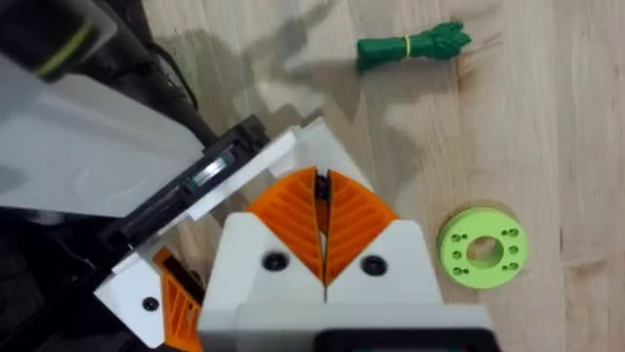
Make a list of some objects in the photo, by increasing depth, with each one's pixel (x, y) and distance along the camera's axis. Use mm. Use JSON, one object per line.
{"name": "green zip tie bundle", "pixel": [444, 41], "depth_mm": 325}
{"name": "lime green plastic disc", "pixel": [508, 256], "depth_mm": 373}

